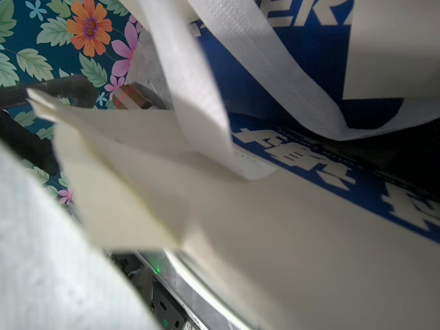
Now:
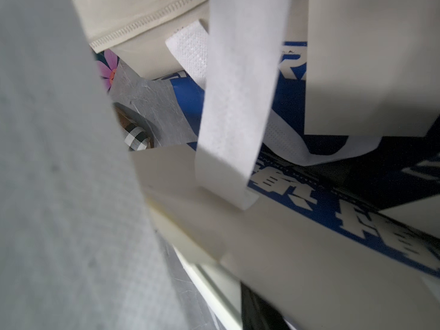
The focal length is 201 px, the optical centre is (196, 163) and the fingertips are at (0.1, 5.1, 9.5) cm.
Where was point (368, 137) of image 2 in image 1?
[435, 98]
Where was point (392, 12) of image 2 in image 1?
out of view
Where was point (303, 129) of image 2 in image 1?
[342, 93]
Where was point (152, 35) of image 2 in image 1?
out of view
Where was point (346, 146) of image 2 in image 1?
[399, 115]
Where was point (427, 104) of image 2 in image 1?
out of view
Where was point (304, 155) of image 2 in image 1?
[341, 129]
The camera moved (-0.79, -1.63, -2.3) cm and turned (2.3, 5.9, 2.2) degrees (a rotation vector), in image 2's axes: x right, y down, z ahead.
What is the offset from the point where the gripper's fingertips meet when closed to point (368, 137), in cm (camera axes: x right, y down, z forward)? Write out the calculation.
Same point in image 1: (435, 98)
Lens distortion: small
Corrected for the turn = (435, 98) rotated by (-2.3, -5.9, -2.2) degrees = (386, 105)
Shift in y = 105 - 137 = -32 px
Pixels from centre = 105 - 163 = -58 px
Depth = (focal length · move down - pixels from centre · move ahead) / shift = (201 · (-1.63) - (-58) · (-2.3)) / (-32) = (-327.63 - 133.4) / (-32) = -461.03 / (-32) = 14.4 cm
Right of the camera ≈ 12.3 cm
Down from the camera ≈ -1.7 cm
From the fingertips = (right, down, depth) - fingertips = (12.3, -1.7, 14.4) - (0.1, 5.1, 9.5) = (12.2, -6.8, 4.9) cm
Between the fingers? no
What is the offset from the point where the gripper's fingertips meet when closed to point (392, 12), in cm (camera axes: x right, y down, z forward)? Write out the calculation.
Same point in image 1: out of view, so can't triangulate
Depth by eye ≈ 7.5 cm
Right of the camera ≈ 7.4 cm
Down from the camera ≈ -5.3 cm
From the fingertips = (right, down, depth) - fingertips = (7.4, -5.3, 7.5) - (0.1, 5.1, 9.5) = (7.3, -10.4, -2.0) cm
Between the fingers? no
